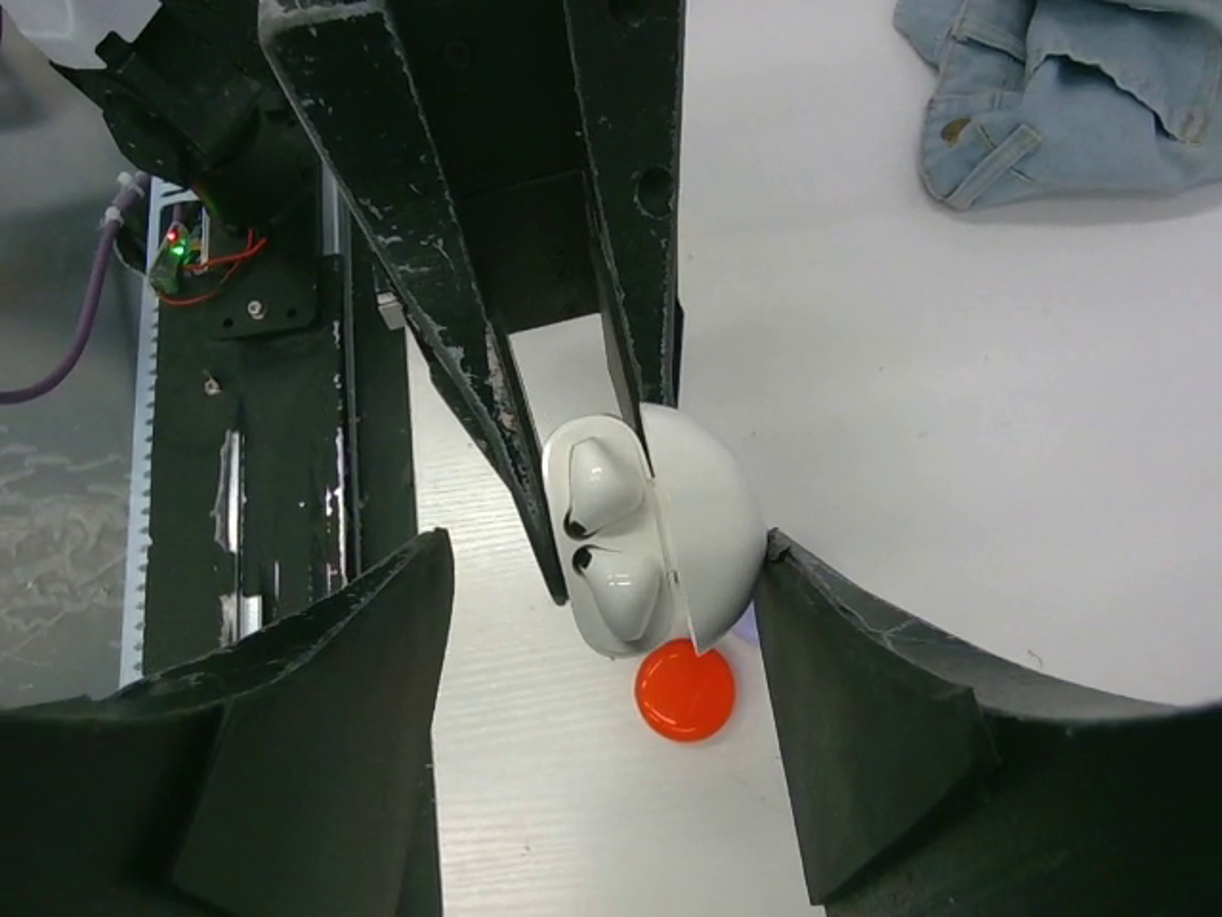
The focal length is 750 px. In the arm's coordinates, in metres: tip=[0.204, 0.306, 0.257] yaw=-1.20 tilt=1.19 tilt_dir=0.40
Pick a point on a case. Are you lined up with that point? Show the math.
Case: at (669, 545)
Where the gripper would land if it went straight down: (601, 545)
Offset right in the image ≈ 0.013 m
Offset up in the image ≈ -0.002 m
Image right, in the arm's axes = (cos(yaw), sin(yaw)) = (cos(-1.20), sin(-1.20)) = (0.362, -0.932)
Image up, in the arm's axes = (-sin(yaw), cos(yaw)) = (0.932, 0.362)
Move = offset right × image right + offset up × image up = 0.013 × (0.362, -0.932) + (-0.002) × (0.932, 0.362) = (0.003, -0.013) m
New position = tip + move = (0.204, 0.306) + (0.003, -0.013) = (0.207, 0.293) m
Distance to move = √(0.003² + (-0.013)²) = 0.013 m
Lined up (within 0.02 m)? 0.013 < 0.02, so yes
